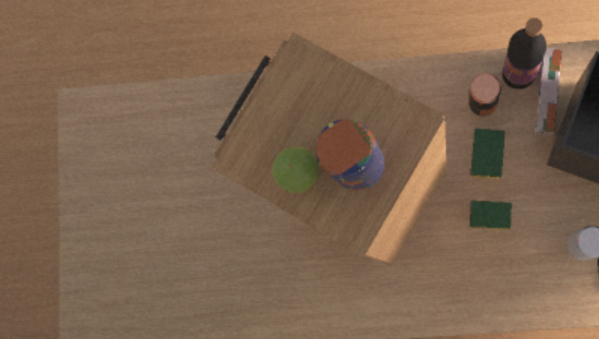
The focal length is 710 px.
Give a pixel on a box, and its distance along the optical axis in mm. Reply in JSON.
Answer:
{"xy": [548, 93], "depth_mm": 1502}

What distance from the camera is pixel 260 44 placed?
8.056 feet

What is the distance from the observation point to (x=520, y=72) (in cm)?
144.7

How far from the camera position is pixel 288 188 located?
1.061 m

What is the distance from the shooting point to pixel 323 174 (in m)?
1.102

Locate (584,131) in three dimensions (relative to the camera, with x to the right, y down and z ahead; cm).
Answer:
(63.1, -8.6, 151.8)

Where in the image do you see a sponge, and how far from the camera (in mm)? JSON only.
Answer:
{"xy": [490, 215], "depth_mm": 1505}

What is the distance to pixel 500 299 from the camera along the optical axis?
1.502 metres

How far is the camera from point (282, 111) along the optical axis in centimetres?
113.1

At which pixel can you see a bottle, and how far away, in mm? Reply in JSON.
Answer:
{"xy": [524, 56], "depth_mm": 1370}

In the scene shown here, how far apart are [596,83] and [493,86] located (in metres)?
0.236

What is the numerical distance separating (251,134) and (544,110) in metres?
0.707

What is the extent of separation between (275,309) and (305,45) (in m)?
0.691

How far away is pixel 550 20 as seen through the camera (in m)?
2.261

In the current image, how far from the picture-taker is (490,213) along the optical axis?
4.939 feet

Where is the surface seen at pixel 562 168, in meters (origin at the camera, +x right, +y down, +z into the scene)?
(0.573, -0.003, 1.498)
